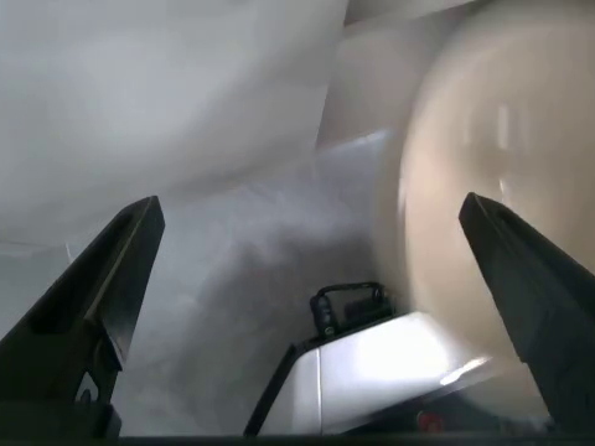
### What's the 3D distance the point at (305, 172) to the point at (379, 114)?
17 centimeters.

### how far away is the point at (160, 140) from the camera in this shot
35 centimeters.

### Between the point at (202, 383) and the point at (136, 188), which is at greater depth?
The point at (202, 383).

### What depth would a depth sensor at the camera report for the point at (305, 172)?
71 centimeters.

